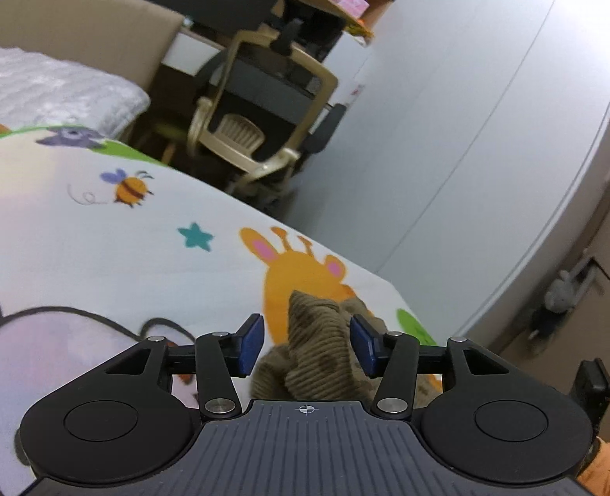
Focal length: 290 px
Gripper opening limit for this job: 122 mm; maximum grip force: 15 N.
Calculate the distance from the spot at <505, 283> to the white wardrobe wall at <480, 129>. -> 19.8 in
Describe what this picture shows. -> A black gripper with blue-tipped fingers is at a bunched-up brown cloth on a mat printed with cartoon animals, with an office chair and tall white panels behind.
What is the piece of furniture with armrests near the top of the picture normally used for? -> Sitting on
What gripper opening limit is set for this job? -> 122 mm
